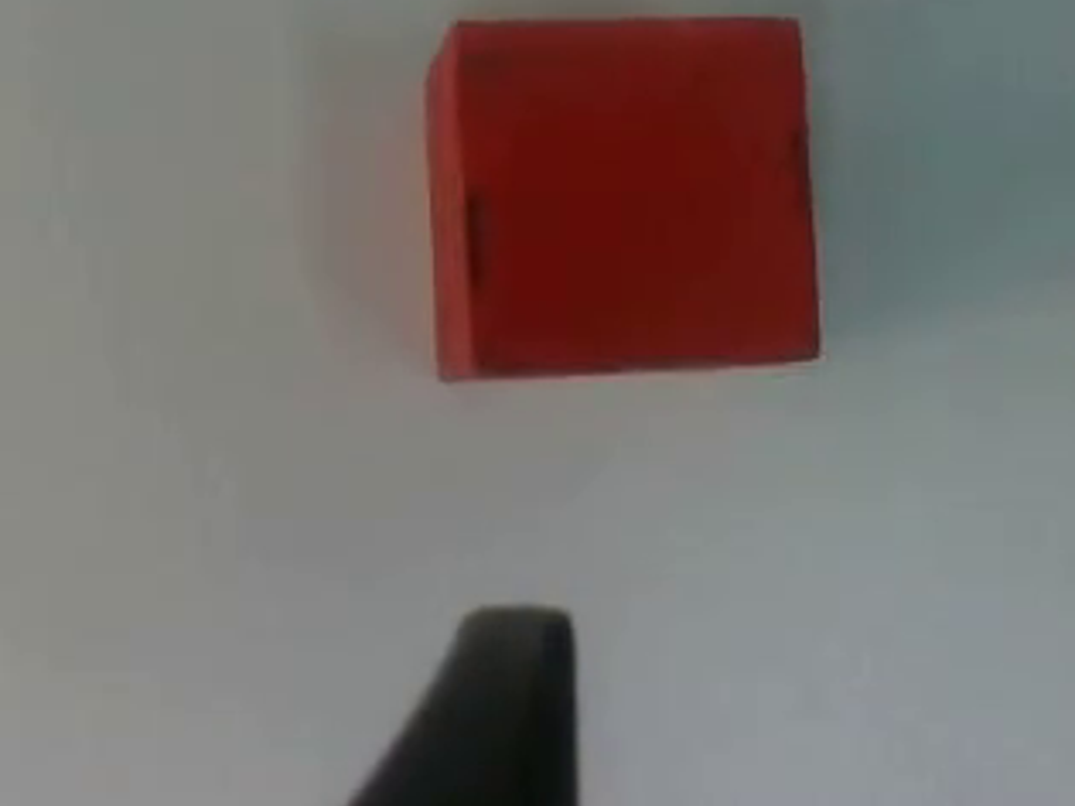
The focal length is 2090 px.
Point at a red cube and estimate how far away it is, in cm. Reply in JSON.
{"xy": [615, 162], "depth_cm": 28.6}
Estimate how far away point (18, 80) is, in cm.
32.0
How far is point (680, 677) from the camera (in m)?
0.33
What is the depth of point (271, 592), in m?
0.32
